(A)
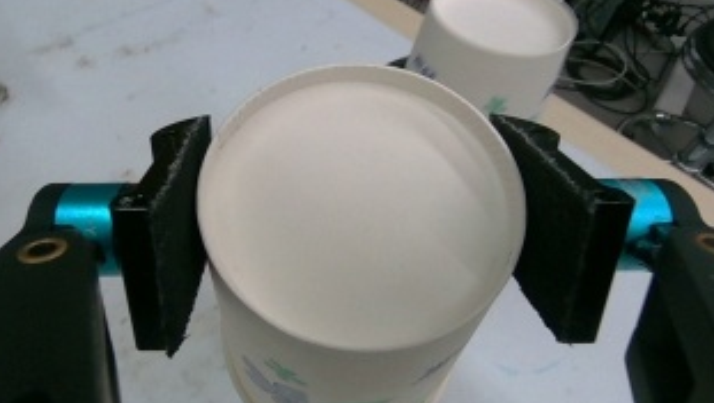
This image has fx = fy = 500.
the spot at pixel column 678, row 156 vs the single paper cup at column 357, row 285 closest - The single paper cup at column 357, row 285.
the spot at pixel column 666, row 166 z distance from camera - 0.456 meters.
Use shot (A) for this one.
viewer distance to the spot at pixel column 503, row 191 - 0.095 meters.
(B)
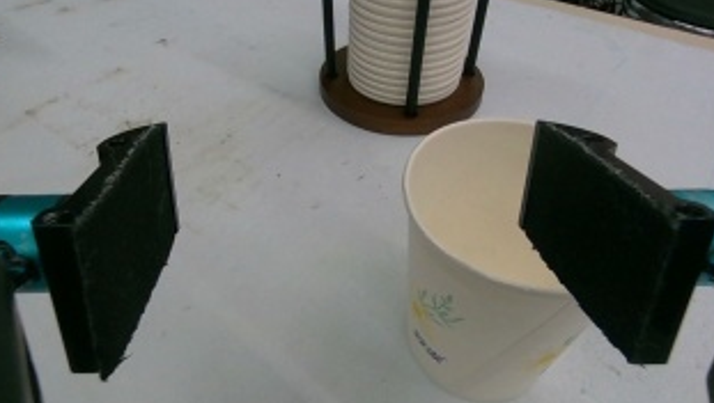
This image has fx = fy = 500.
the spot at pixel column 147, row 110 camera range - 0.310 meters.
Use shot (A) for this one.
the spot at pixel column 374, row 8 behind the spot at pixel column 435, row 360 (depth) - 0.457 meters.
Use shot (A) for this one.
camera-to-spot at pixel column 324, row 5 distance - 0.514 meters.
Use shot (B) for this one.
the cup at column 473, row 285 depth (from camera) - 0.134 meters.
